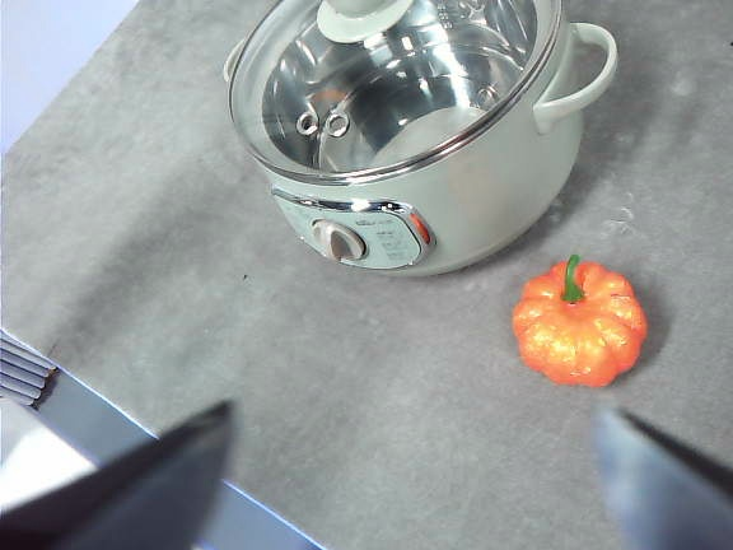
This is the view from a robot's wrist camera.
Relative to the gripper, how far over to the left or right is the pot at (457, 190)?
=> right by 26 mm
In the wrist view, how should the gripper be shifted to sit in line with the lid?
=> left by 20 mm, up by 76 mm
Quick one: is the pumpkin leftward of the tool tip?
=> no
How far ahead of the fingertips, along the gripper's axis, is the pot?
=> roughly 247 mm
